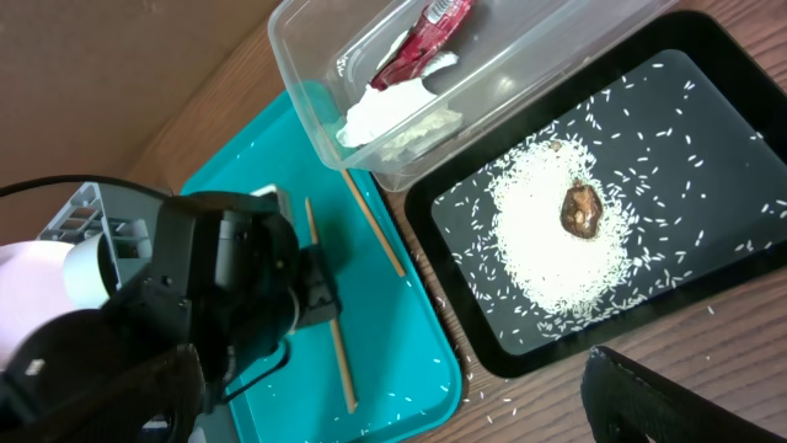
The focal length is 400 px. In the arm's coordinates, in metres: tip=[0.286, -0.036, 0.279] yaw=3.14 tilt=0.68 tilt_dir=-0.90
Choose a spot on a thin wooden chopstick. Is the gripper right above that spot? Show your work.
Thin wooden chopstick: at (351, 399)
Spot straight below the gripper: (539, 287)
Gap right in the picture ≈ -0.189 m
Gap up in the picture ≈ -0.124 m
Picture right, in the arm's axes = (cos(yaw), sin(yaw)) = (cos(3.14), sin(3.14)) = (-1.000, 0.002)
Picture up, in the arm's axes = (-sin(yaw), cos(yaw)) = (-0.002, -1.000)
Move = gap right × picture right + gap up × picture up = -0.189 × (-1.000, 0.002) + (-0.124) × (-0.002, -1.000) = (0.189, 0.124) m
Goal = tip + move = (0.286, -0.036) + (0.189, 0.124) = (0.475, 0.088) m
Distance to move = √(0.189² + 0.124²) = 0.226 m
Lined up (within 0.02 m)? 0.226 ≥ 0.02, so no
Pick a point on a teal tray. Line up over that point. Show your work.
Teal tray: at (290, 410)
Spot straight below the gripper: (539, 287)
Gap right in the picture ≈ -0.275 m
Gap up in the picture ≈ -0.152 m
Picture right, in the arm's axes = (cos(yaw), sin(yaw)) = (cos(3.14), sin(3.14)) = (-1.000, 0.002)
Picture up, in the arm's axes = (-sin(yaw), cos(yaw)) = (-0.002, -1.000)
Move = gap right × picture right + gap up × picture up = -0.275 × (-1.000, 0.002) + (-0.152) × (-0.002, -1.000) = (0.275, 0.151) m
Goal = tip + move = (0.286, -0.036) + (0.275, 0.151) = (0.561, 0.115) m
Distance to move = √(0.275² + 0.151²) = 0.314 m
Lined up before moving (within 0.02 m)? 0.314 ≥ 0.02, so no
